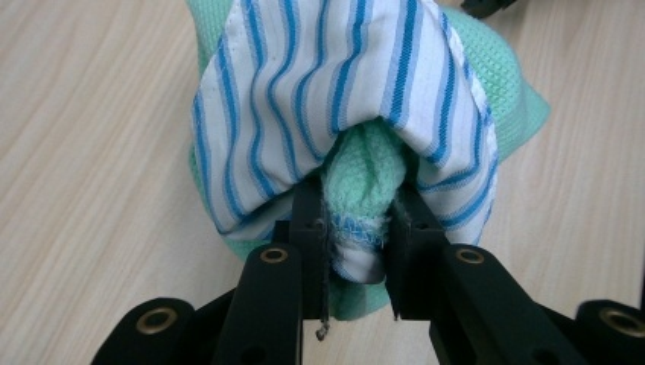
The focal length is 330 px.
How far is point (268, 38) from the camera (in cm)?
8.6
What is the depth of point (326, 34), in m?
0.078
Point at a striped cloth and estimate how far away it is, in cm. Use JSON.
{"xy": [335, 98], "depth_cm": 7.5}
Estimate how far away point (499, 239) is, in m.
0.190
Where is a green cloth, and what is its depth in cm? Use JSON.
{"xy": [365, 172], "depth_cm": 8.9}
